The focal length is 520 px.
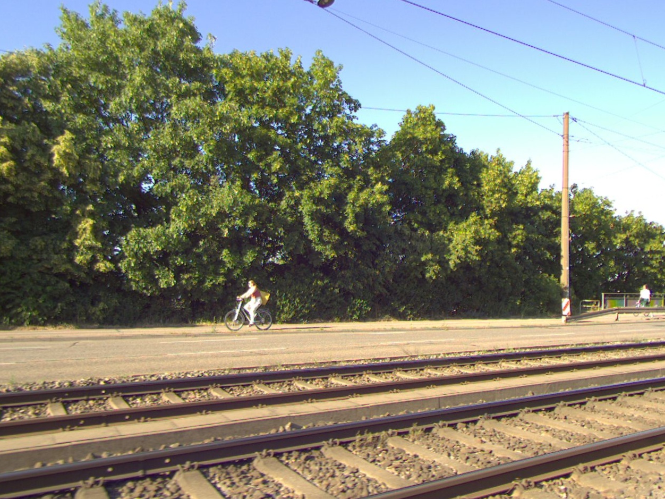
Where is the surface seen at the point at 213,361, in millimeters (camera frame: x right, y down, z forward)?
(-2313, 2092, 9935)

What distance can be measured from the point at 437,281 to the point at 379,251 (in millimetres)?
3801

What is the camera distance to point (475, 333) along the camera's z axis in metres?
17.5

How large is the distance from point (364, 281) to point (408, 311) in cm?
284

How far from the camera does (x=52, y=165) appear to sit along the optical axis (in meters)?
18.5

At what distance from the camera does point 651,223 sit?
4257cm

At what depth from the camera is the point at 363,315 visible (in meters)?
24.4

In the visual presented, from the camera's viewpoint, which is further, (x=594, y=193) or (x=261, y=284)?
(x=594, y=193)

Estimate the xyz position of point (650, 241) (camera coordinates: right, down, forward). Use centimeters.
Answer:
(2327, -51, 3954)

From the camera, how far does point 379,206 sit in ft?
76.3

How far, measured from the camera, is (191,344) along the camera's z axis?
13682mm

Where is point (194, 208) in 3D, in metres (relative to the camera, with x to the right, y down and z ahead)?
(-5.57, -1.60, 20.87)

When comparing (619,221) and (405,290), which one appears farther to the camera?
(619,221)

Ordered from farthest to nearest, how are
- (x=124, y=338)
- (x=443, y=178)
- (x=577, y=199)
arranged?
(x=577, y=199) > (x=443, y=178) > (x=124, y=338)

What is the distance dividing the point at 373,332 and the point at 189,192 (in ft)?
28.6

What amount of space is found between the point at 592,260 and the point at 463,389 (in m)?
34.5

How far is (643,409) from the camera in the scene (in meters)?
6.33

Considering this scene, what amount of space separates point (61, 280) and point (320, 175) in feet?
37.6

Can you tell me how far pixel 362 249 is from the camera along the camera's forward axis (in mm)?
25525

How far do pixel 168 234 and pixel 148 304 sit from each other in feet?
19.0

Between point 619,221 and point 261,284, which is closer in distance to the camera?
point 261,284

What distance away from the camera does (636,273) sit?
133ft

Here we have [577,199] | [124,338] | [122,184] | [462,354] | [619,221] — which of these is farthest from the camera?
[619,221]
